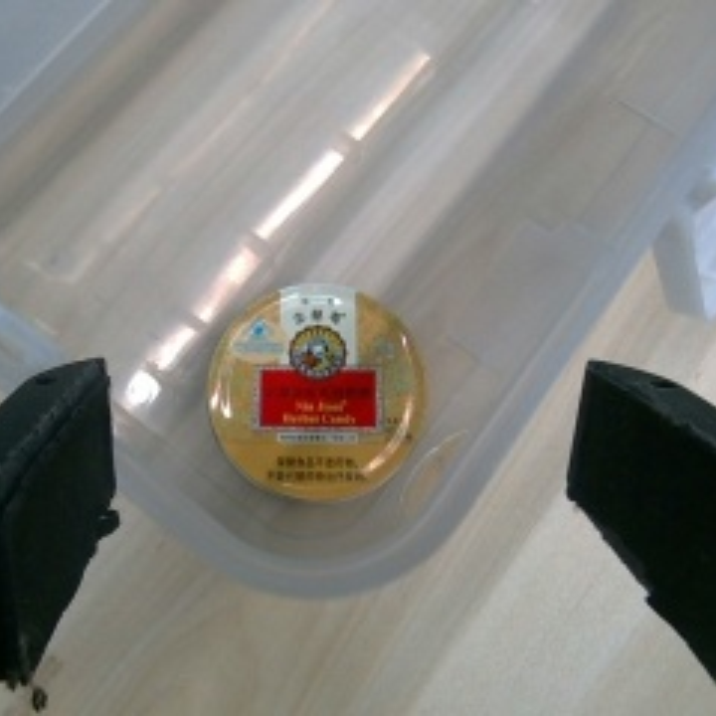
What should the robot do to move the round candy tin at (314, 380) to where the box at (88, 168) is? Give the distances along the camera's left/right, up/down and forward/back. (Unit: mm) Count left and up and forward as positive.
[87, 81, 50]
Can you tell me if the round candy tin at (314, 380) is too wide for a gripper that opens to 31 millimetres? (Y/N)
Y
